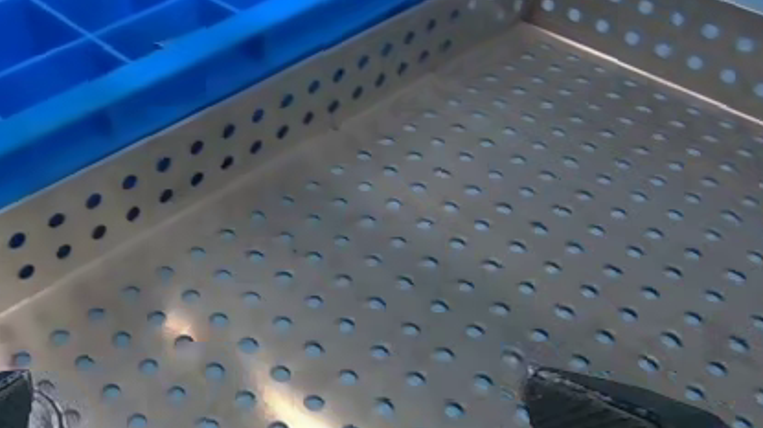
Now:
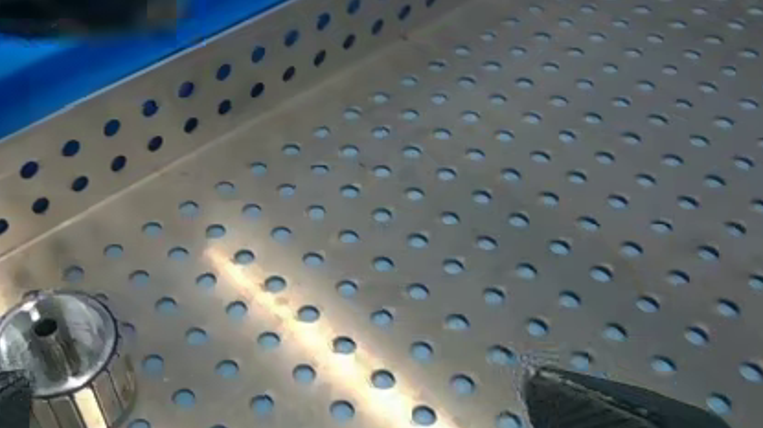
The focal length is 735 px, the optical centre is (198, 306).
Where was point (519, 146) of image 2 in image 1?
[439, 233]
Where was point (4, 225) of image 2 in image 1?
out of view
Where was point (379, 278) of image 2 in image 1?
[311, 363]
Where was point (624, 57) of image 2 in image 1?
[531, 150]
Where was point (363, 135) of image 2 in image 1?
[295, 221]
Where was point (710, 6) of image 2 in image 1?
[605, 102]
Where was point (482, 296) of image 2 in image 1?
[406, 381]
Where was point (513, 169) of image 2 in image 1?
[434, 257]
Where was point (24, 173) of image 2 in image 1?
out of view
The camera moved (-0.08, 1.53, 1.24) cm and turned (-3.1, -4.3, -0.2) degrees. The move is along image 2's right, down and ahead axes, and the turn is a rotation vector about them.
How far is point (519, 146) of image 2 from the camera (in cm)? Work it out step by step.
Same point in image 1: (439, 233)
Lens distortion: small
With the camera's turn undone = (439, 233) rotated by (3.1, 4.3, 0.2) degrees = (504, 191)
Disparity in y = 191 − 146 = 45 px
Pixels from centre = 191 − 306 = -115 px
Depth = (focal length × move down − pixels from centre × move ahead) ÷ disparity = (735 × 1.53 − (-115) × 1.24) ÷ 45 = (1124.55 − (-142.6)) ÷ 45 = 1267.15 ÷ 45 = 28.2 cm
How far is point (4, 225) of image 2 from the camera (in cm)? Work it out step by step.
Same point in image 1: out of view, so can't triangulate
Depth ≈ 24.1 cm
